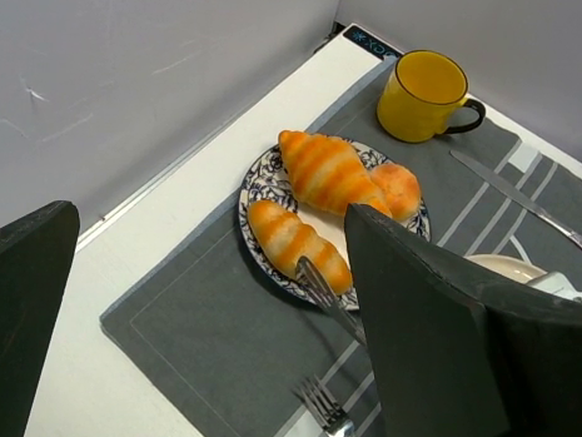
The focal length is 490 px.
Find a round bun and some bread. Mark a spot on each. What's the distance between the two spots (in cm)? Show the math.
Round bun: pixel (399, 184), depth ~ 53.9 cm
Bread: pixel (288, 239), depth ~ 49.8 cm
Gap across the image ~ 13.8 cm
Depth gap = 53.9 - 49.8 = 4.1 cm
Total distance = sqrt(gap across the image**2 + depth gap**2) = sqrt(13.8**2 + 4.1**2) = 14.4 cm
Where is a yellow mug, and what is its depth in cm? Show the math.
Position in the image: (427, 84)
Opposite edges: (417, 50), (436, 134)
Span in the image = sqrt((436 - 417)**2 + (134 - 50)**2) = 86 px
Actual span ~ 10.8 cm
Distance from the camera = focal length * actual span / span in the image = 490 * 10.8 / 86 = 61.5 cm
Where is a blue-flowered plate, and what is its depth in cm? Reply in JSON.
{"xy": [265, 180], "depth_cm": 57.1}
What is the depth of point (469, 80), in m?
0.686
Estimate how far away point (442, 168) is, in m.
0.611
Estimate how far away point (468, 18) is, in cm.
63.5
